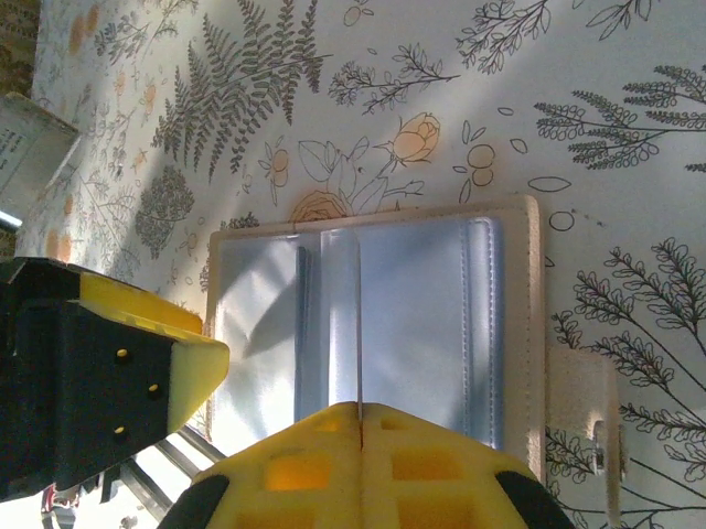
The additional distance from the camera to the spot at (237, 298), beyond the open wallet located at (430, 320), is 60mm.
Relative to the camera, the spot at (68, 259) sits at a depth of 380mm.
Relative to the camera, the spot at (253, 356) is deeper than the spot at (115, 438) by 40mm.
The distance from the camera to the spot at (484, 77) is 135mm.
Along the camera's viewing axis, the spot at (171, 464) is 246mm out.
